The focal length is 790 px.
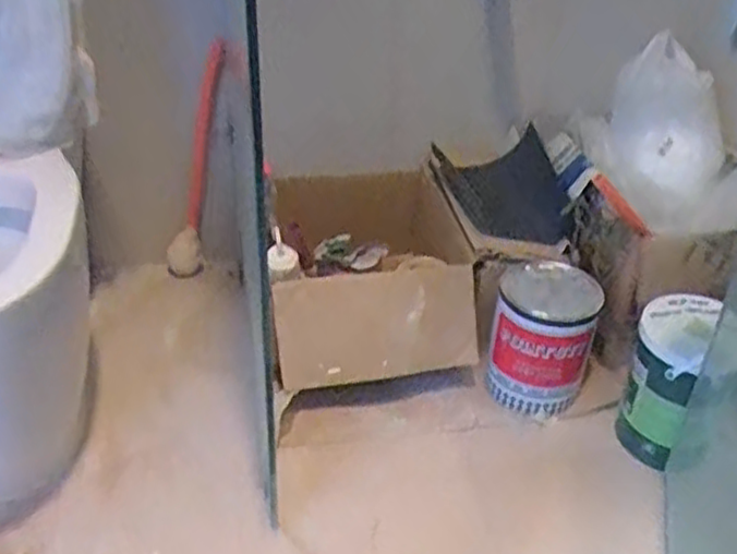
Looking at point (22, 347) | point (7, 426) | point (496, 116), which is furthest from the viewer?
point (496, 116)

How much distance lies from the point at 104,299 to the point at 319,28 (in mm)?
751

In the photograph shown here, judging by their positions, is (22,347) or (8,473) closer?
(22,347)

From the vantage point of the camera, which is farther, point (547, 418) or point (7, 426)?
point (547, 418)

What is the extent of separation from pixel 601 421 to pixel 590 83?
60.9 cm

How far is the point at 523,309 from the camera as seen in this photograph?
1.277m

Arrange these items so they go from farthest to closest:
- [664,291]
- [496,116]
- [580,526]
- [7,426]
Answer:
[496,116] > [664,291] > [580,526] > [7,426]

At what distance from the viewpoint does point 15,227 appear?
1197 mm

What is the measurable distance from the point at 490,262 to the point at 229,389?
0.477 m

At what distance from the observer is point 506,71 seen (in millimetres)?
1486

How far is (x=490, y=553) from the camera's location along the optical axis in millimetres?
1121

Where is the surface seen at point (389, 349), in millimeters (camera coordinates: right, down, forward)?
(35, 119, 1291)

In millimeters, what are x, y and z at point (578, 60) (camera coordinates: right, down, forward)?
(383, -395, 1438)

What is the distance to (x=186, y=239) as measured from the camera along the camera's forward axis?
1.521 meters

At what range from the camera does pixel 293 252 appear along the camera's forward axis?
1.292 m

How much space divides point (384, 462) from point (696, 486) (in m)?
0.459

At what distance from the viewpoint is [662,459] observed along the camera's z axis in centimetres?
119.6

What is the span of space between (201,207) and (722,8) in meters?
0.984

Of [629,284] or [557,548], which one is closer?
[557,548]

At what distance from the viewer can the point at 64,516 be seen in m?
1.094

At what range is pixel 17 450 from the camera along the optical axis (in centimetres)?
108.3

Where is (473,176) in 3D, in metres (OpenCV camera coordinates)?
(0.212, -0.203, 1.584)

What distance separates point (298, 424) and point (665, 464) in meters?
0.564
